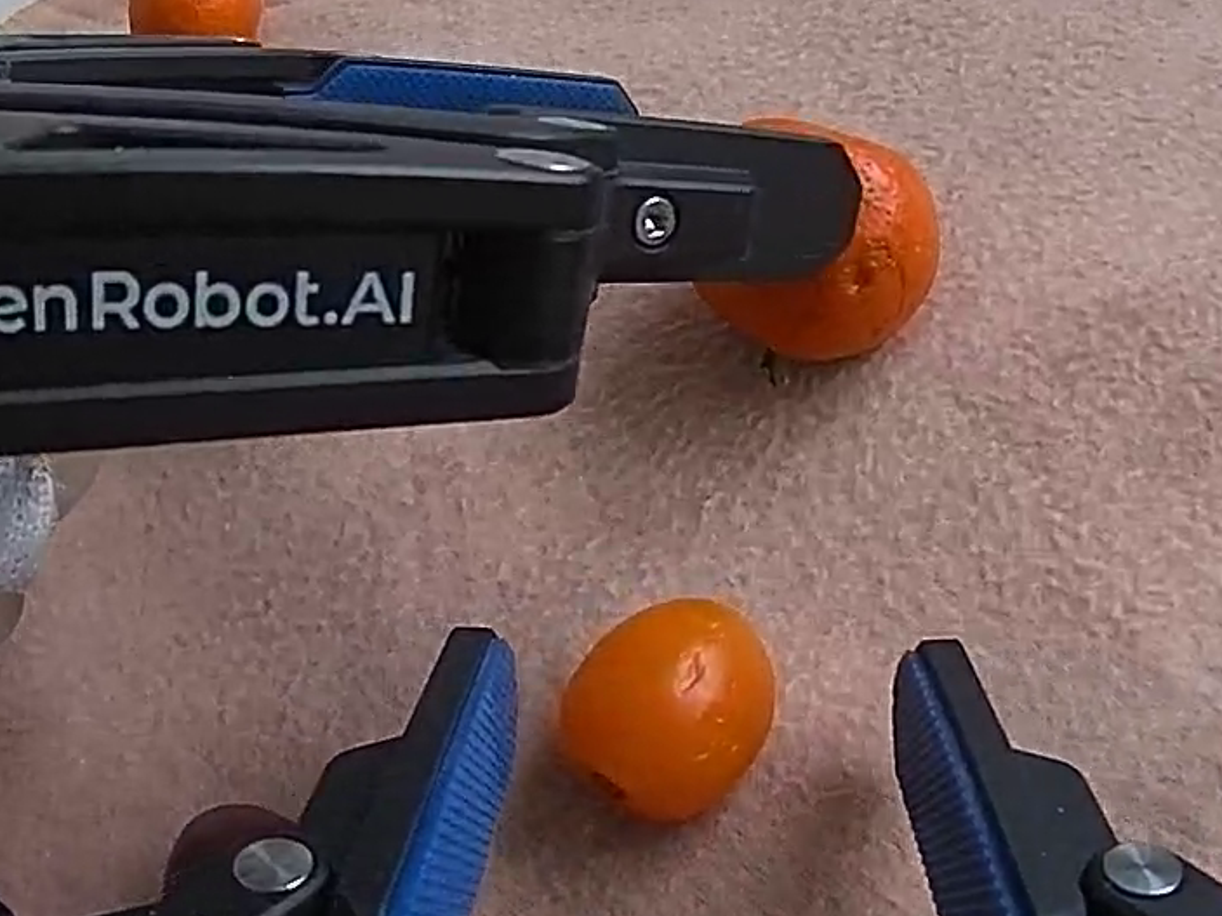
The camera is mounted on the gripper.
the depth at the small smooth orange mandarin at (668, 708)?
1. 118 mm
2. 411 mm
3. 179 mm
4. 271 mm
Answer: 1
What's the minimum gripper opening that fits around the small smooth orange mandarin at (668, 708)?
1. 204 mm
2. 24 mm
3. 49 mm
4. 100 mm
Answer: 2
